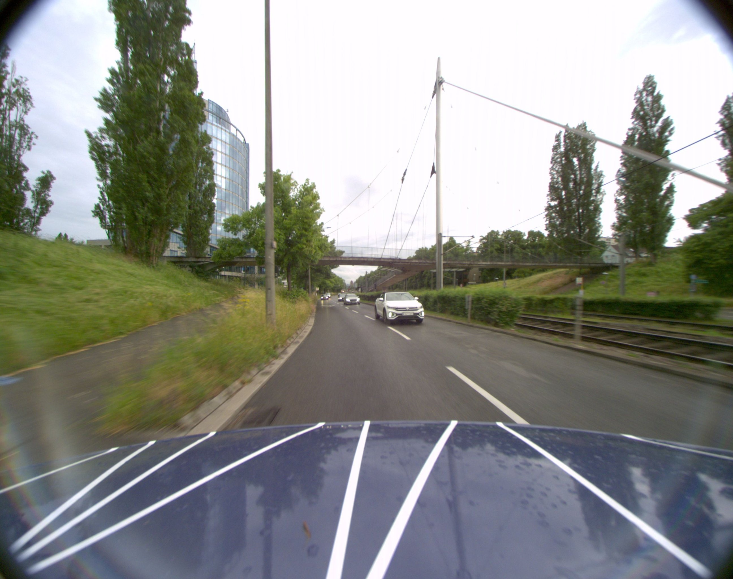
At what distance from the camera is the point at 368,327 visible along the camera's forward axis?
39.5 feet

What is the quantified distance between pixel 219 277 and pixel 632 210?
5369 centimetres

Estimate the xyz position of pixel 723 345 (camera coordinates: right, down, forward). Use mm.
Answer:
(9465, 1412, 6848)

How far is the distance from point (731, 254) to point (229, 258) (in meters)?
44.0

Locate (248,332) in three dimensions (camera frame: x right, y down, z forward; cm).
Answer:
(-325, 108, 699)

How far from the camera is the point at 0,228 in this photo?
2334cm

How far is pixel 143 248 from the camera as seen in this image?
16877mm

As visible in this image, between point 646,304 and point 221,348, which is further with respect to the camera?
point 646,304

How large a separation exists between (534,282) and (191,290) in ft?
196

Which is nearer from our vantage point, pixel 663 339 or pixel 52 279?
pixel 663 339

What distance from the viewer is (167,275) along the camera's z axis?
1674 cm

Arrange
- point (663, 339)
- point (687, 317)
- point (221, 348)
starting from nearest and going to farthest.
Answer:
point (221, 348)
point (663, 339)
point (687, 317)

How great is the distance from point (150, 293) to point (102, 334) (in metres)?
5.99

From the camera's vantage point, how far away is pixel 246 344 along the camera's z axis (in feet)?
19.3

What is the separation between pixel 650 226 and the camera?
35770 millimetres

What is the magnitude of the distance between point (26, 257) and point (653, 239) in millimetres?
59057

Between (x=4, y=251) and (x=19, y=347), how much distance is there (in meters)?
8.34

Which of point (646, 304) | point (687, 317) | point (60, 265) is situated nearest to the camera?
point (60, 265)

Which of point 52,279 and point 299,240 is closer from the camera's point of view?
point 52,279

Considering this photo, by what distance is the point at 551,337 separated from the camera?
989 cm

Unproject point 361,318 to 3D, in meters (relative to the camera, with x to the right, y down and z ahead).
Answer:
(-0.42, 1.60, 16.00)

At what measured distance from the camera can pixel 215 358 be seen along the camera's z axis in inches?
169

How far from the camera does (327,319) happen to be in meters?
16.5
